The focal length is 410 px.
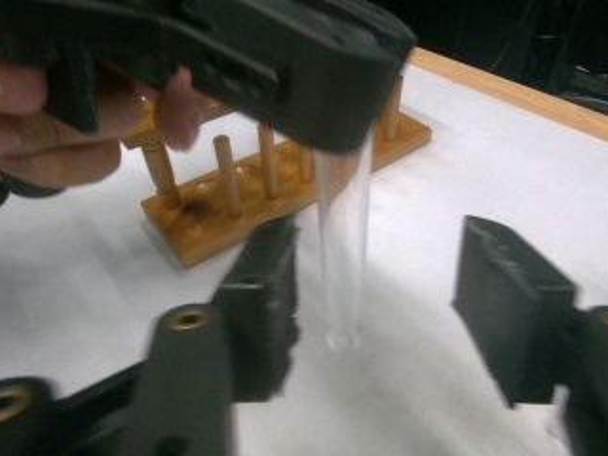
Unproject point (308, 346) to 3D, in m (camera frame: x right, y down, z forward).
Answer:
(0.003, 0.065, 0.228)

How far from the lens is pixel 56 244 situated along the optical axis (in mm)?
299

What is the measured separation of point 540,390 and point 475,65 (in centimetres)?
160.4

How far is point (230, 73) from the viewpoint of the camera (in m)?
0.090

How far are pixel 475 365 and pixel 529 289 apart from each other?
164mm

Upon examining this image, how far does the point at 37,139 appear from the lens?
0.130 m

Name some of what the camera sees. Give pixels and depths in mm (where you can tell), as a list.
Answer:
- white tabletop (544, 179): 326 mm
- wooden peg rack (259, 194): 305 mm
- clear test tube (344, 236)

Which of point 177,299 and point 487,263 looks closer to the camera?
point 487,263

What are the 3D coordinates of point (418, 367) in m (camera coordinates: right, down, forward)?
(0.061, 0.074, 0.214)

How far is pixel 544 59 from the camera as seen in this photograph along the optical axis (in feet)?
4.706

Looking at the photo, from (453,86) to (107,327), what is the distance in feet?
1.350

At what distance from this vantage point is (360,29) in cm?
8.8

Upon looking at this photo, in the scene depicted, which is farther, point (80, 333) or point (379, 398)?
point (80, 333)

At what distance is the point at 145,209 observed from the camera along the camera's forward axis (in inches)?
11.91

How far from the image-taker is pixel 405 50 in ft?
0.307

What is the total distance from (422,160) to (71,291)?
279 millimetres

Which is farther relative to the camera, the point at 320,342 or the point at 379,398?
the point at 320,342

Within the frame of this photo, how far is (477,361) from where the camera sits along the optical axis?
21.5 cm
